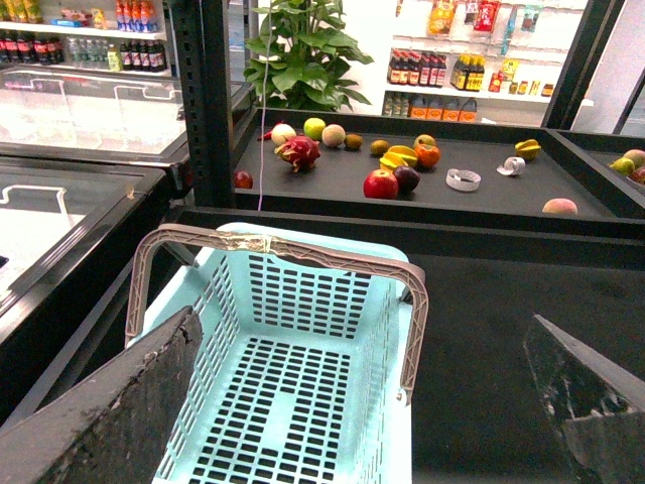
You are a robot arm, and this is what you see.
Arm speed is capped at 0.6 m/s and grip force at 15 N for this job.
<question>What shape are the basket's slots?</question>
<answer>Rounded, elongated slots</answer>
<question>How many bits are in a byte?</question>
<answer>Eight bits</answer>
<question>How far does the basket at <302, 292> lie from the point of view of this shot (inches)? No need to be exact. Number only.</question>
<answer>25</answer>
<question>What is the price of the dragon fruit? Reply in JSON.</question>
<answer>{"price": null, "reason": "can't tell from the photo"}</answer>
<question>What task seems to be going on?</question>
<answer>The robot seems to be picking items in a shop and putting them into a shopping basket.</answer>
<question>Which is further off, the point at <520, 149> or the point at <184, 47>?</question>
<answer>point at <520, 149></answer>
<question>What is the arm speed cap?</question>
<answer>The arm speed is capped at 0.6 m/s.</answer>
